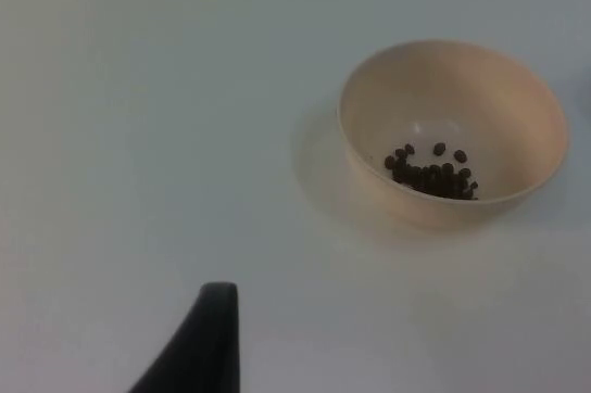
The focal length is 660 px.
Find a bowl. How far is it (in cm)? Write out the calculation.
Pixel: (424, 93)
Endpoints: (354, 172), (543, 83)
Size in the image = √((543 - 354)² + (172 - 83)²) = 209 px
Real size ≈ 14.5 cm
Distance from the camera = focal length × real size / size in the image = 660 × 14.5 / 209 = 45.8 cm
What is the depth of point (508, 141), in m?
0.49
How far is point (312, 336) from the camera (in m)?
0.41
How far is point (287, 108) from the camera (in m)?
0.54
